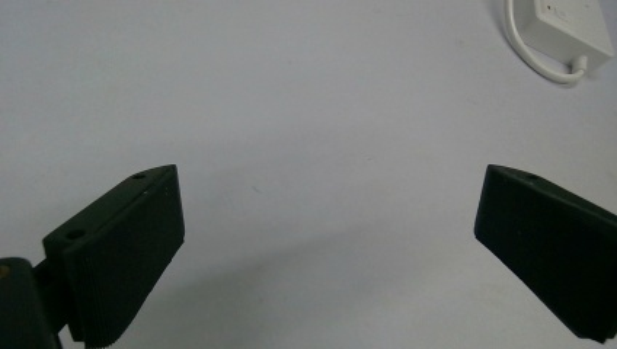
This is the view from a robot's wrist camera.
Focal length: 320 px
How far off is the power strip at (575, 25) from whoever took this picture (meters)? approximately 0.289 m
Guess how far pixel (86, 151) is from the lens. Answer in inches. approximately 5.4 in
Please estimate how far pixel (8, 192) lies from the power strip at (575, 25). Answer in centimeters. approximately 42.4 cm
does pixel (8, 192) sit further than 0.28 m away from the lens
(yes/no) no
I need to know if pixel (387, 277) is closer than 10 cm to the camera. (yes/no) no
